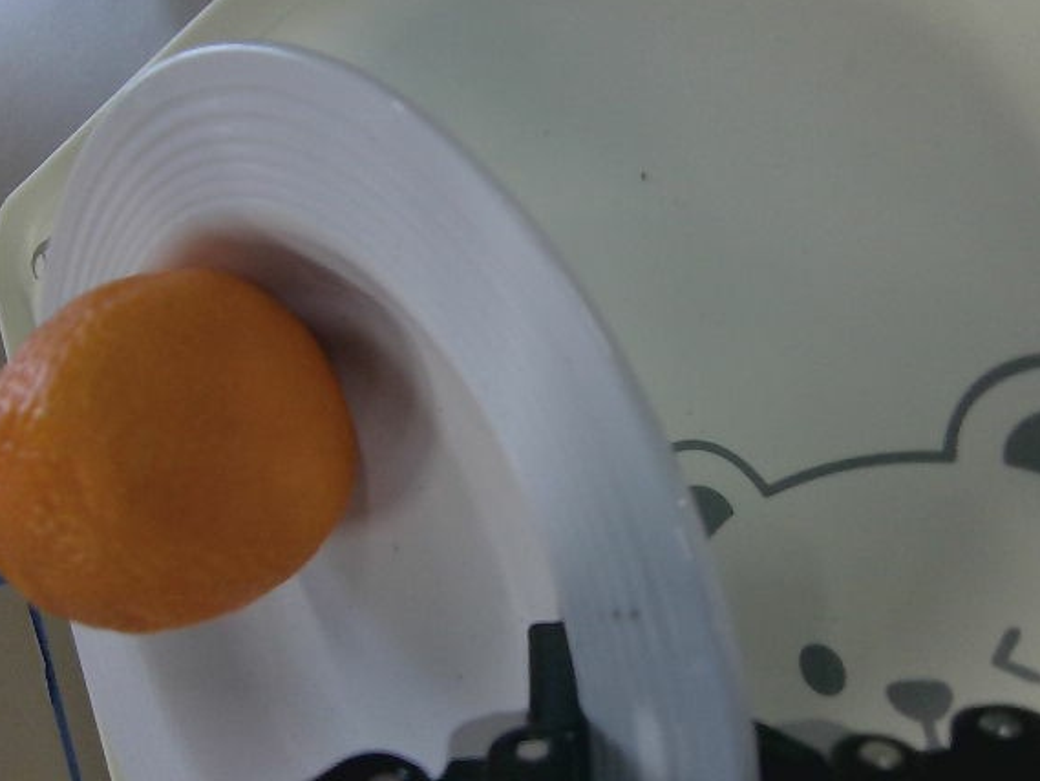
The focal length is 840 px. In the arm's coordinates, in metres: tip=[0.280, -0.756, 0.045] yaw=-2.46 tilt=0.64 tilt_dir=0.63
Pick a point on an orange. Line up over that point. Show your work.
Orange: at (156, 443)
Spot straight below the gripper: (676, 625)
Offset right in the picture ≈ -0.064 m
Offset up in the picture ≈ 0.047 m
Picture right, in the arm's axes = (cos(yaw), sin(yaw)) = (cos(-2.46), sin(-2.46)) = (-0.777, -0.630)
Picture up, in the arm's axes = (-sin(yaw), cos(yaw)) = (0.630, -0.777)
Move = offset right × picture right + offset up × picture up = -0.064 × (-0.777, -0.630) + 0.047 × (0.630, -0.777) = (0.079, 0.004) m
New position = tip + move = (0.280, -0.756) + (0.079, 0.004) = (0.359, -0.752) m
Length of the move = √(0.079² + 0.004²) = 0.079 m
Lined up before the move (within 0.02 m)? 0.079 ≥ 0.02, so no
